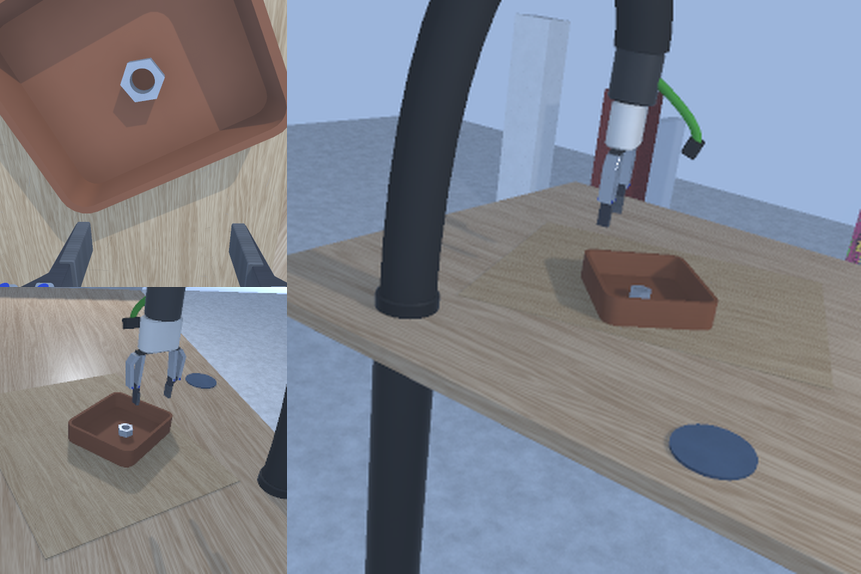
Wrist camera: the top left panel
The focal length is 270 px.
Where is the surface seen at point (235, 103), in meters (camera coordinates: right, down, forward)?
(0.082, -0.036, 0.241)

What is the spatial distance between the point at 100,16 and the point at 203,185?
181 mm

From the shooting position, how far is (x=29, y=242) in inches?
12.52

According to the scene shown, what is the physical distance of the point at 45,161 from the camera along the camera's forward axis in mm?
233

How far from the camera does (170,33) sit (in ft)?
0.737

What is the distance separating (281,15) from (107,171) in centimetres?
20.6

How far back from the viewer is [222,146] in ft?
0.723

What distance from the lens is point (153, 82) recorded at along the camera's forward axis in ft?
0.788

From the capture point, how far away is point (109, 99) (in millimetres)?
248

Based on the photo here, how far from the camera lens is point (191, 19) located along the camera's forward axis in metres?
0.220

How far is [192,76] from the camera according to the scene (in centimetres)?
23.6

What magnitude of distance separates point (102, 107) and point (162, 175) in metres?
0.084

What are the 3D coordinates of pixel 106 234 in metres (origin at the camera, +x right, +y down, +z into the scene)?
(-0.041, 0.101, 0.307)

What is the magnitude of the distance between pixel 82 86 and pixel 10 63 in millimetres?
64

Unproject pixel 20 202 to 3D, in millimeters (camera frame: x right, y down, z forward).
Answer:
(-131, 63, 299)

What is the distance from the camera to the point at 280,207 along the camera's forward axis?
0.279m

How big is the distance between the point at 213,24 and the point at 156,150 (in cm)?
12.0
